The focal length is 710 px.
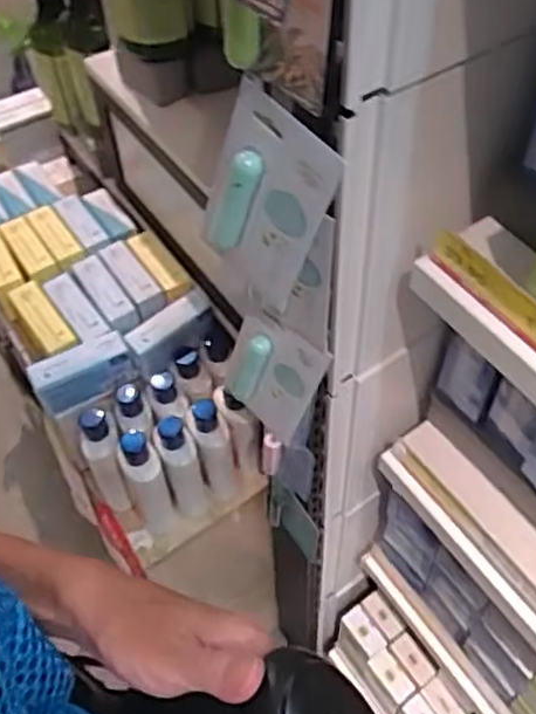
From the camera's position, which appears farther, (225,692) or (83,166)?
(83,166)

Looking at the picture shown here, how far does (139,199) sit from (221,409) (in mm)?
310

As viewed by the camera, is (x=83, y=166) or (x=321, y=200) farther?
(x=83, y=166)

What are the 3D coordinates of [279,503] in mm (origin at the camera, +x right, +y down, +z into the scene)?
(16, 170, 870)

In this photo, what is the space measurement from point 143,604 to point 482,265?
29.6cm

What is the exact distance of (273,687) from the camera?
331mm

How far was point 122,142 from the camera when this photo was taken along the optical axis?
0.896m

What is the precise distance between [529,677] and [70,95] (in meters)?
0.910

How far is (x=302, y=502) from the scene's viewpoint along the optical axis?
0.819 metres

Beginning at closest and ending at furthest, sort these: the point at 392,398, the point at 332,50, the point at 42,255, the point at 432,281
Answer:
1. the point at 332,50
2. the point at 432,281
3. the point at 392,398
4. the point at 42,255

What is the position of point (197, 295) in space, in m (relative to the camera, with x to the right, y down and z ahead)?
(-0.082, -0.076, 0.855)

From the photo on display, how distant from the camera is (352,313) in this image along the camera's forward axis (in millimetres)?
626

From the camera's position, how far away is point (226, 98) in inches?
28.90

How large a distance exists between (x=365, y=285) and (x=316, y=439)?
0.559 feet

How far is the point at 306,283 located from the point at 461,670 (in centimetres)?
66.0

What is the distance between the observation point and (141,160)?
0.900 metres

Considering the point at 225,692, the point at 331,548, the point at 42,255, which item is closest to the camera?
the point at 225,692

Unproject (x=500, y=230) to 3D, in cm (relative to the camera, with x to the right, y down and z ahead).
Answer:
(17.9, -9.8, 52.8)

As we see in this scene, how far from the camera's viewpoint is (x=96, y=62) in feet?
2.705

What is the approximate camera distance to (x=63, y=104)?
1.004 m

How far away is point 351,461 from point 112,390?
0.291 meters

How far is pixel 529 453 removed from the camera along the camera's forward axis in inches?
28.16

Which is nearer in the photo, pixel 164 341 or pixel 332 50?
pixel 332 50
